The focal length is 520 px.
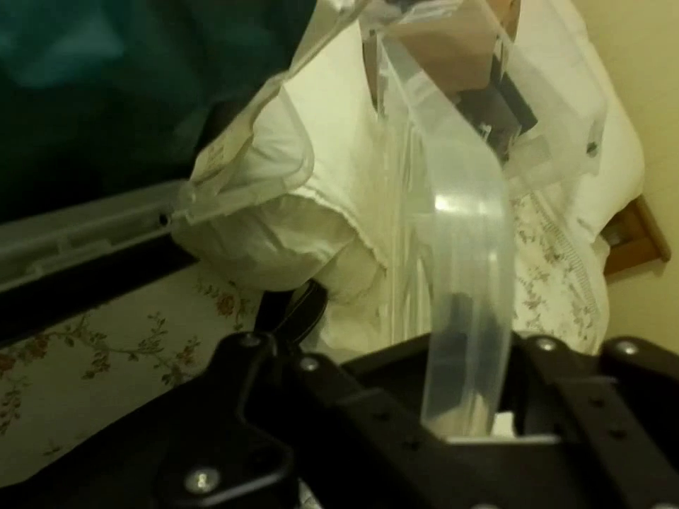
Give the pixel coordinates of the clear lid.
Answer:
(467,234)

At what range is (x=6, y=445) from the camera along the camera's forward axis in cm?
38.9

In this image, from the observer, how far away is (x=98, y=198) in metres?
0.274

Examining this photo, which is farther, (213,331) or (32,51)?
(213,331)

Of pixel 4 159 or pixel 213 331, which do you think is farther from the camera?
pixel 213 331

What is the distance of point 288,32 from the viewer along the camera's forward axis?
0.705 ft

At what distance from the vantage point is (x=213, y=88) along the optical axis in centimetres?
21.4

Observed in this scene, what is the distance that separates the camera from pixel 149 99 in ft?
0.656

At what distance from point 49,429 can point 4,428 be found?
0.097 feet

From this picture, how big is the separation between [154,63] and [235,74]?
0.119 ft

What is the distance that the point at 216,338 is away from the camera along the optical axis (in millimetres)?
526

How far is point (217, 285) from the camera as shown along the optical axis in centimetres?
54.5

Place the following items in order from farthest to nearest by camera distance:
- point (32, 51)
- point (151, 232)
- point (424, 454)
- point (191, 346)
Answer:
1. point (191, 346)
2. point (151, 232)
3. point (32, 51)
4. point (424, 454)

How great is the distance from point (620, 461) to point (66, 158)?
0.227 metres

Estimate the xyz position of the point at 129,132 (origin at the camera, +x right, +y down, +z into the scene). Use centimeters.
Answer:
(-8.7, -5.1, 22.1)

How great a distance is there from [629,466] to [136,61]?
0.601 feet

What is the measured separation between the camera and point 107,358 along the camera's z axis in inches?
17.85

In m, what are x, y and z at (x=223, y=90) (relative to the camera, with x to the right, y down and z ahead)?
(-0.048, -0.068, 0.218)
